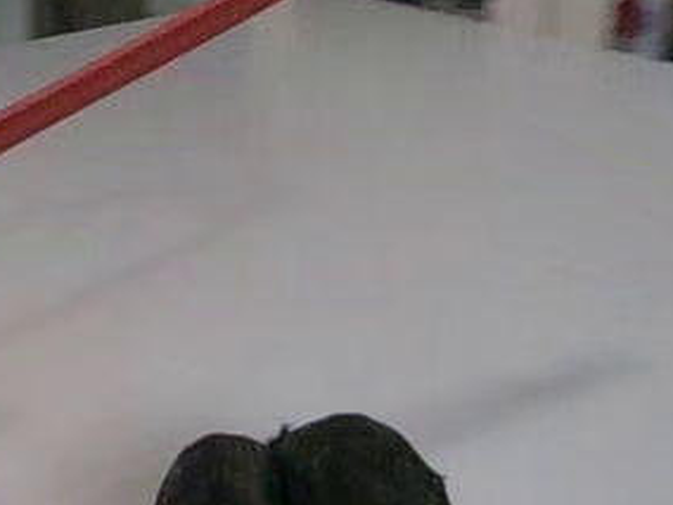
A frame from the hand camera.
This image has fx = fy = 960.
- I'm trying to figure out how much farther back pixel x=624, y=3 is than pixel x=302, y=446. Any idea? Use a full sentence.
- The offset in depth of pixel x=624, y=3 relative to pixel x=302, y=446 is 925 millimeters.
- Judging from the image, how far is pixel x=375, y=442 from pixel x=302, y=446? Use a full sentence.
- The segment joining pixel x=375, y=442 and pixel x=302, y=446 has a length of 8 millimeters.
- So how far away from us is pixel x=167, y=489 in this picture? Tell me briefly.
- Pixel x=167, y=489 is at a depth of 85 millimeters.
